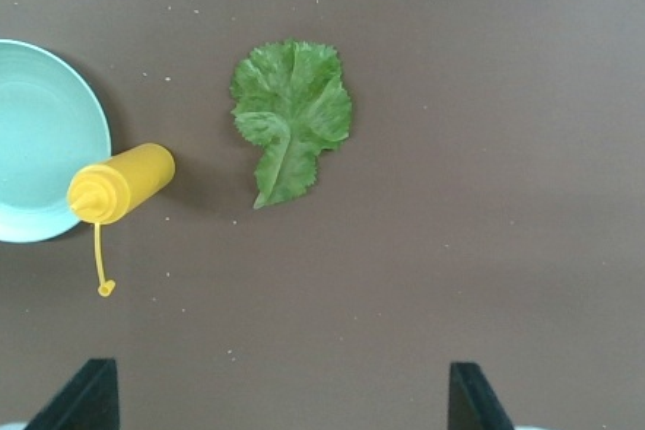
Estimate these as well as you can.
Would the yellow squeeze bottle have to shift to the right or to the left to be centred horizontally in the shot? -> right
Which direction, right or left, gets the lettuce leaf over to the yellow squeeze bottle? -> left
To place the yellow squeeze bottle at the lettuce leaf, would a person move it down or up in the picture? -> up
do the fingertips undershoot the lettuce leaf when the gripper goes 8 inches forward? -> Yes.
